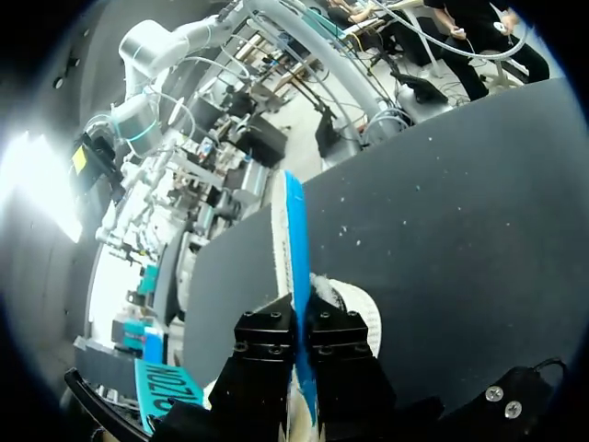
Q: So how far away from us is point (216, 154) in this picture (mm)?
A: About 2057 millimeters
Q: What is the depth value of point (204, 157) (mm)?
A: About 2013 millimeters
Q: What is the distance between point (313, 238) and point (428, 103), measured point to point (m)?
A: About 0.923 meters
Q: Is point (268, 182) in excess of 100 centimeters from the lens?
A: Yes
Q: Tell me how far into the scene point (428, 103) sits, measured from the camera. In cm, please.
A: About 62.9 centimeters
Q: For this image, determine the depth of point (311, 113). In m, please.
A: About 2.141 meters
